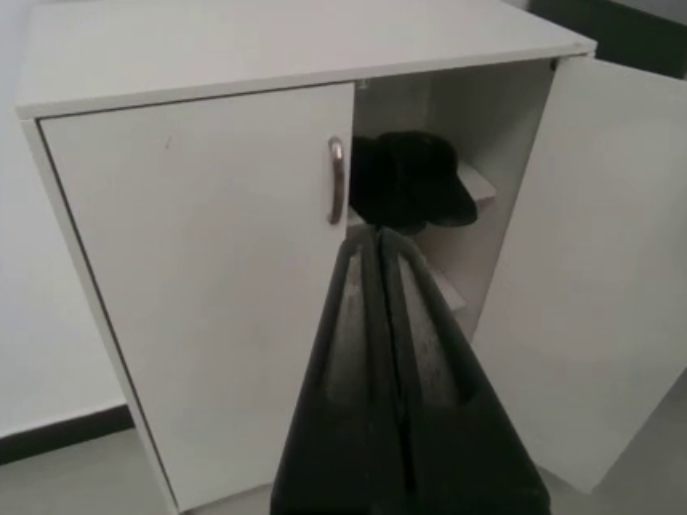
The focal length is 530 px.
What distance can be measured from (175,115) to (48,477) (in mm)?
821

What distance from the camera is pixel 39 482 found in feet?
2.935

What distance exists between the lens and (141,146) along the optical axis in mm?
379

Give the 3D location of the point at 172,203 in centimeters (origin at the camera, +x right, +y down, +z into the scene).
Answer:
(-13.8, -4.3, 41.8)

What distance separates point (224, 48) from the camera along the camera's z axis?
17.16 inches

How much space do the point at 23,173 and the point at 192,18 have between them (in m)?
0.312

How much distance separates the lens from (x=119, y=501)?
88.2 cm

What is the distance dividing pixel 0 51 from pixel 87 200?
11.96 inches

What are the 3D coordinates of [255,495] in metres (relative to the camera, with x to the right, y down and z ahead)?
(-0.149, 0.400, 0.869)

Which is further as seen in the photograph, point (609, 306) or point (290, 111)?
point (609, 306)

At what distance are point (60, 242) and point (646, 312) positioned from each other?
2.439 ft

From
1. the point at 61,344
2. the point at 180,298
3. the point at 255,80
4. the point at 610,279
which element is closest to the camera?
the point at 255,80

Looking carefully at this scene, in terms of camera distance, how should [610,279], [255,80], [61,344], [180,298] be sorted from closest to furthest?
1. [255,80]
2. [180,298]
3. [610,279]
4. [61,344]

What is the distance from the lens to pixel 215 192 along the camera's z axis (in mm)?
429

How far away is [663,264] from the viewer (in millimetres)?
552

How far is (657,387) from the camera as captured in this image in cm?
62.4

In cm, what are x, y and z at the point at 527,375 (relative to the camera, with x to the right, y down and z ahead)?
(26.2, 16.8, 74.7)

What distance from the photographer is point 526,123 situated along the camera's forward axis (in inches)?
23.42

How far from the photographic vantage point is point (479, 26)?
522 mm

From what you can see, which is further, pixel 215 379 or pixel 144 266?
pixel 215 379

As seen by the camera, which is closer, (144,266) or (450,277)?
(144,266)

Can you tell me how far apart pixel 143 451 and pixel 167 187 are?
0.718 metres

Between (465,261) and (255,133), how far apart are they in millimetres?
464
